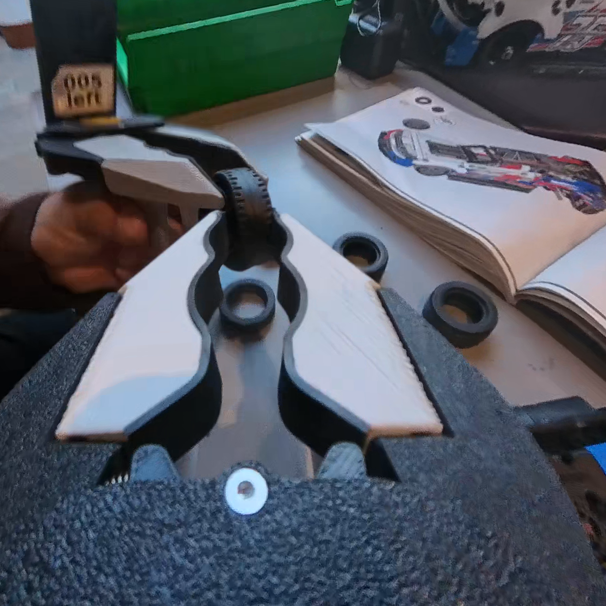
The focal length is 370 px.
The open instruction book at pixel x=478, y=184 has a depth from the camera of 34 cm.
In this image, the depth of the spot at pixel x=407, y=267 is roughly 32 cm.
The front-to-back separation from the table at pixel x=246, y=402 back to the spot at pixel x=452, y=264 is 7 cm.
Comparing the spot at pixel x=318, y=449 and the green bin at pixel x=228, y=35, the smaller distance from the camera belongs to the spot at pixel x=318, y=449.
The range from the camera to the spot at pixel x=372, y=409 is 7 cm.
